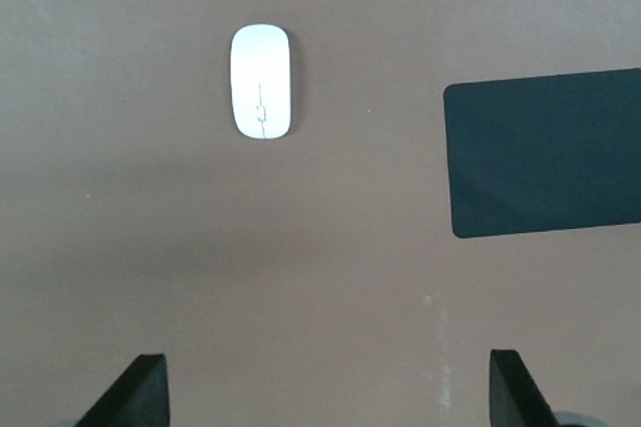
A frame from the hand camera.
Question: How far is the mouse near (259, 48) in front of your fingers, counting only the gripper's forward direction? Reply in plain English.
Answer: To be level with the mouse near (259, 48), the gripper must still advance 37.9 cm.

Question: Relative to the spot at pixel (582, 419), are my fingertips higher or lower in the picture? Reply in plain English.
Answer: The fingertips are higher in the picture.

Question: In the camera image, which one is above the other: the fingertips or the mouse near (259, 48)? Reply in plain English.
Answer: The mouse near (259, 48) appears above the fingertips in the camera image.

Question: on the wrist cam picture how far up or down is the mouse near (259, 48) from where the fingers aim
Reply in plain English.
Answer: In the gripper frame, the vertical correction needed to align with the mouse near (259, 48) is 13.5 cm up.

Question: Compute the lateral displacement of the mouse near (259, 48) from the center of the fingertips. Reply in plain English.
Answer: The left/right displacement of the mouse near (259, 48) relative to the tool tip is 9.4 cm left.

